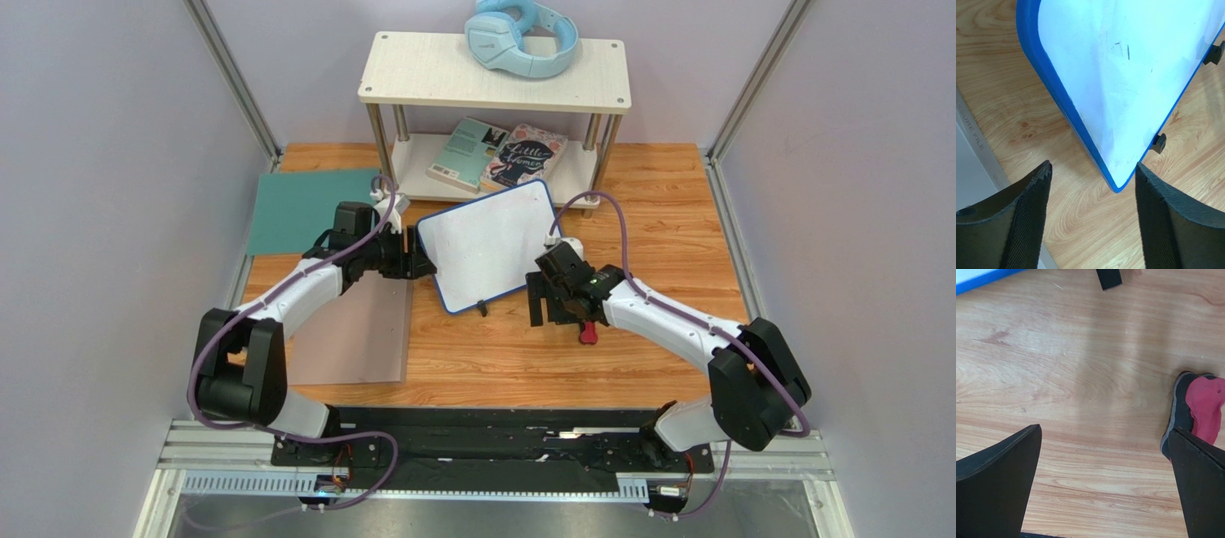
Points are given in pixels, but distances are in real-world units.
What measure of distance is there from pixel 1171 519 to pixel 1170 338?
18.1 cm

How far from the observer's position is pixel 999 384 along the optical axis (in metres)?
0.201

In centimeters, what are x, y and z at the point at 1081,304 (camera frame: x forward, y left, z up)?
(17.2, 0.6, 7.1)

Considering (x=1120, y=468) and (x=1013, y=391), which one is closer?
(x=1013, y=391)

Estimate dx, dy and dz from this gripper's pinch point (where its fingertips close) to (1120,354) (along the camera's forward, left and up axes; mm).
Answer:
(34, -15, 54)

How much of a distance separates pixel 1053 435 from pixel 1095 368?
71 millimetres

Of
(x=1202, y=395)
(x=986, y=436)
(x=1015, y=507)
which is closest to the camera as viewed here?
(x=1015, y=507)

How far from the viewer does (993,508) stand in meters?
0.088

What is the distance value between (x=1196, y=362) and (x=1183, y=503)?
0.108 metres

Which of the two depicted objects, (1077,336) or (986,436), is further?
(986,436)

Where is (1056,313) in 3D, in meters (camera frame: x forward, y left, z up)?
(0.176, 0.024, 0.066)

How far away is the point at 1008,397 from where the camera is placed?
20.5 centimetres

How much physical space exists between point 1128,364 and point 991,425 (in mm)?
131

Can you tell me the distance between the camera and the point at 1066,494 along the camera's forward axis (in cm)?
23.9

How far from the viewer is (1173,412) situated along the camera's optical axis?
0.610ft

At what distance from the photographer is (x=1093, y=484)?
0.231 m

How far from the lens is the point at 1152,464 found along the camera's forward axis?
8.57 inches

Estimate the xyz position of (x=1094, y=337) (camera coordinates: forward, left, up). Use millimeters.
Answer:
(180, -3, 50)

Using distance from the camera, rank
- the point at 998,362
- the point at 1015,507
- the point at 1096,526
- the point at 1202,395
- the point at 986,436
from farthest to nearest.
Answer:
1. the point at 1096,526
2. the point at 986,436
3. the point at 998,362
4. the point at 1202,395
5. the point at 1015,507

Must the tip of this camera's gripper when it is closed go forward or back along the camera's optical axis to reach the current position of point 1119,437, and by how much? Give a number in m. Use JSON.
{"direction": "forward", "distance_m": 0.060}

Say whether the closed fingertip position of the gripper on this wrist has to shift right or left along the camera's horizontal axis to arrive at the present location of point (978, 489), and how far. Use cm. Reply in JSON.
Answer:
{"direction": "left", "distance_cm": 4.4}

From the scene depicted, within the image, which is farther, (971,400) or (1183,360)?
(971,400)

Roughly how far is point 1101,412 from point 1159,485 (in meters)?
0.092

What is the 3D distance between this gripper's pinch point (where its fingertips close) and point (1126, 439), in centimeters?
6.7

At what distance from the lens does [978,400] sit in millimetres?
208

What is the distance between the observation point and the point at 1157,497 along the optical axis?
0.231m
